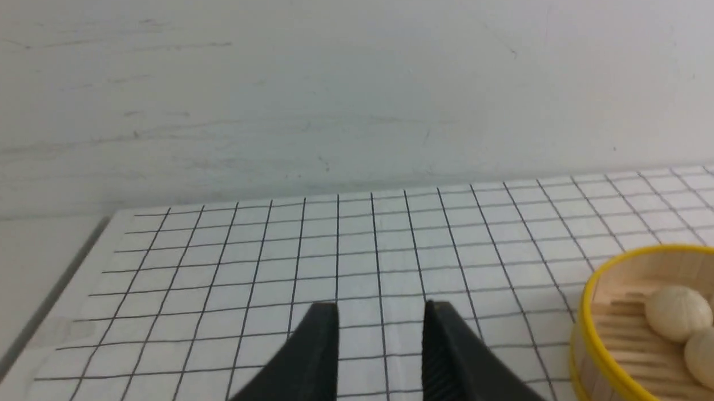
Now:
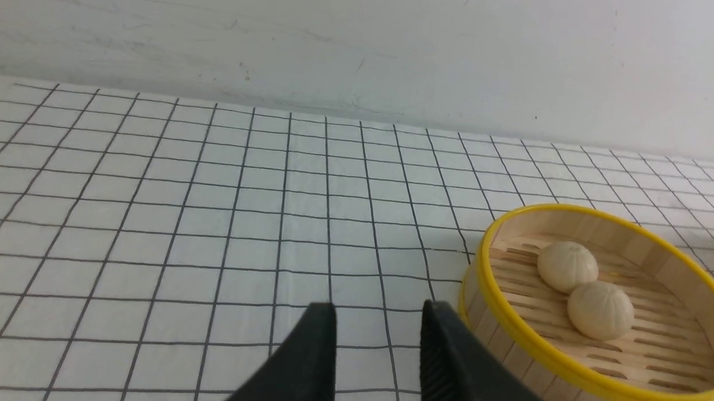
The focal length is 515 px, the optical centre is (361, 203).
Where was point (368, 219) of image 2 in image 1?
[462, 289]
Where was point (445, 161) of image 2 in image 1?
[529, 213]
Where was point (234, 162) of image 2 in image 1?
[329, 252]
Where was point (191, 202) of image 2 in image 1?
[298, 299]
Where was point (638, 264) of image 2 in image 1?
out of view
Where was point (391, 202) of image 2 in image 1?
[482, 267]
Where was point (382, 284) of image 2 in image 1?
hidden
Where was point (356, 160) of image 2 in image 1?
[440, 229]
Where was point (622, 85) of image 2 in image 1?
[701, 101]
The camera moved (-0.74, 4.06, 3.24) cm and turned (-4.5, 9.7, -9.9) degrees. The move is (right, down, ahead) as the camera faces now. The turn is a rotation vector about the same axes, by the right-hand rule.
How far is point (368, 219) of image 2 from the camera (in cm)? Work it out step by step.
In image 1: (462, 289)
Lens distortion: small
Without the rotation = (462, 289) rotated by (4.5, -9.7, 9.9) degrees = (361, 255)
Parallax in y = 255 − 219 = 36 px
Pixels from centre = 255 − 203 = 52 px
Depth = (focal length × move down − pixels from centre × move ahead) ÷ parallax = (515 × 4.06 − 52 × 3.24) ÷ 36 = (2090.9 − 168.48) ÷ 36 = 1922.42 ÷ 36 = 53.4 cm
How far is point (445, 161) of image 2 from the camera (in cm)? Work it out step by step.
In image 1: (529, 213)
Lens distortion: small
Without the rotation = (529, 213) rotated by (4.5, -9.7, 9.9) degrees = (436, 193)
Parallax in y = 193 − 161 = 32 px
Pixels from centre = 193 − 203 = -10 px
Depth = (focal length × move down − pixels from centre × move ahead) ÷ parallax = (515 × 4.06 − (-10) × 3.24) ÷ 32 = (2090.9 − (-32.4)) ÷ 32 = 2123.3 ÷ 32 = 66.4 cm
